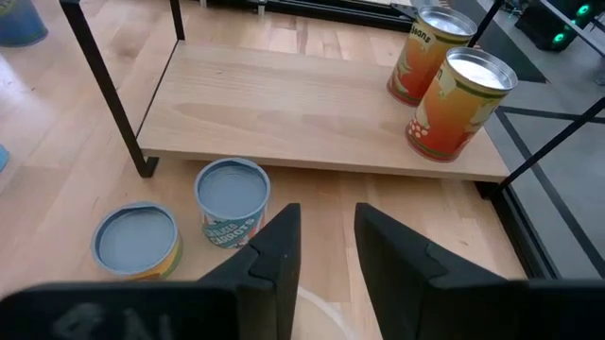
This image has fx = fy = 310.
The can located at x=475, y=80: how far in front of the fingers, along the direction the hand points?
=> 7.3 inches.
gripper has to go right for the can located at x=475, y=80? (Y/N)
=> Y.
Compute the up-down displacement of the can located at x=475, y=80 from the gripper's pointing axis in the gripper's own frame.
=> Up 1.4 inches.
